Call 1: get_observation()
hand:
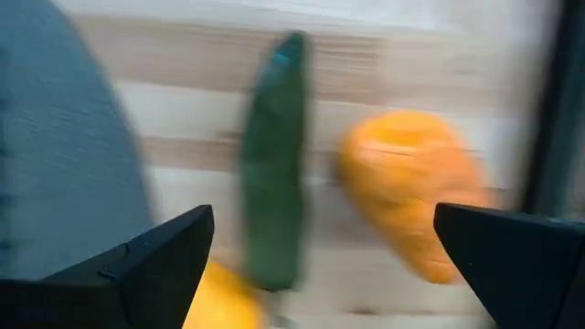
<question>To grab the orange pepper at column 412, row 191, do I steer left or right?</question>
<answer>Right.</answer>
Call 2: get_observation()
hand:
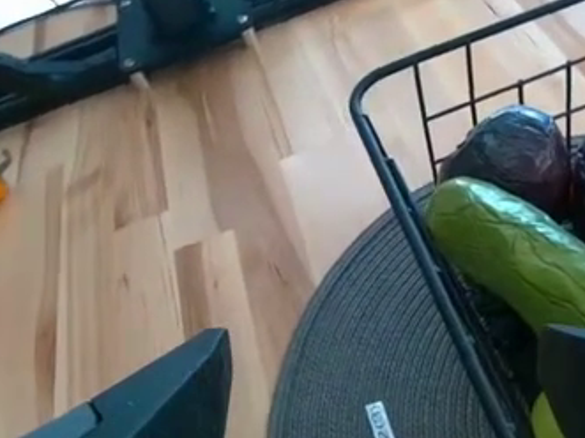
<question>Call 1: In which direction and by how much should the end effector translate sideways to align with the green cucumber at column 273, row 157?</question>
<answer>2.2 cm to the left.</answer>
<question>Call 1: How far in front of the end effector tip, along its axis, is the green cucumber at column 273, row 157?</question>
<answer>About 3.8 cm.</answer>
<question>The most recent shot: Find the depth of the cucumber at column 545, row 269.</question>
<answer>About 19.6 cm.</answer>
